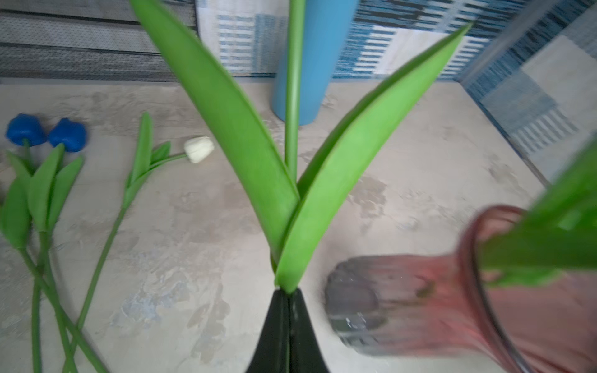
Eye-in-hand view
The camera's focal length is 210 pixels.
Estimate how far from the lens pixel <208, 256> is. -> 28.0cm
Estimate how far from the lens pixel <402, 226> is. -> 36.8cm
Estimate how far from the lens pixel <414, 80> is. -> 7.3cm
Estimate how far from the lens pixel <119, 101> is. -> 36.0cm
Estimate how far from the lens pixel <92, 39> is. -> 33.7cm
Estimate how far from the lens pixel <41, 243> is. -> 24.2cm
